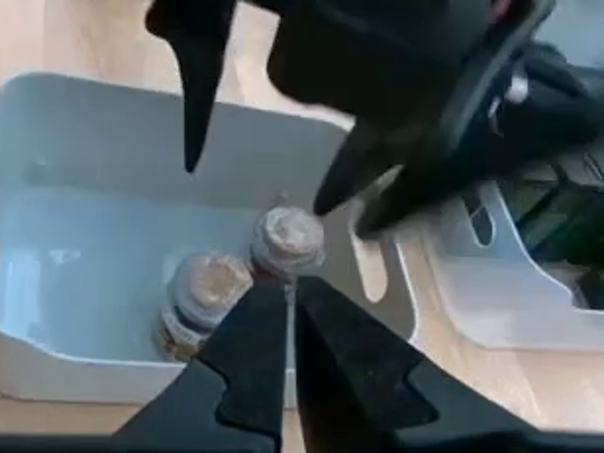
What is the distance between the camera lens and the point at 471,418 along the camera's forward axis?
0.207 feet

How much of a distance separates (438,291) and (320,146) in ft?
0.43

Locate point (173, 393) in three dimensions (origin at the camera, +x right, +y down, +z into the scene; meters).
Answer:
(-0.013, 0.017, 0.066)

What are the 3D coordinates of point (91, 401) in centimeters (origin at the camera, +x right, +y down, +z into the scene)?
(-9.7, 8.0, 28.6)

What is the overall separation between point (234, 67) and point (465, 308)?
23.9cm

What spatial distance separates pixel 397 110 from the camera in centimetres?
17.5

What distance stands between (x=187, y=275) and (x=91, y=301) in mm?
66

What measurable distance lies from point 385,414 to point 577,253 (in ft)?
1.41

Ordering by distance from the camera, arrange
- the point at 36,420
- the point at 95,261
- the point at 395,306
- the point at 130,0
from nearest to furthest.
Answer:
the point at 36,420
the point at 395,306
the point at 95,261
the point at 130,0

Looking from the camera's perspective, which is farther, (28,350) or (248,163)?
(248,163)

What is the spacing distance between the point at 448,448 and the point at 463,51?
0.435 ft

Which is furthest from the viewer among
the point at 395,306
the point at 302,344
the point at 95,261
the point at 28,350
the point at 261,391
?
the point at 95,261

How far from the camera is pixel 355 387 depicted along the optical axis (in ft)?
0.23

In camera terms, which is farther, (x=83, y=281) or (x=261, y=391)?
(x=83, y=281)

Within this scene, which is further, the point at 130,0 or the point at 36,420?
the point at 130,0

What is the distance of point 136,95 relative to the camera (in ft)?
1.06

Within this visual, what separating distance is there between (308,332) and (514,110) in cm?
16.4

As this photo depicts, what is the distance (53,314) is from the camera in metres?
0.31

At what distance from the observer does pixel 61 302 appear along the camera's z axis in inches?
12.29

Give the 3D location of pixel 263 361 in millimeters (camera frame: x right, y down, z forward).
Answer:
(-5, 15, 74)

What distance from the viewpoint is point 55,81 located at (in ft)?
0.99

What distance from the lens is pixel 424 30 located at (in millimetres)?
160

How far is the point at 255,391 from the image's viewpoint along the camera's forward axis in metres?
0.07
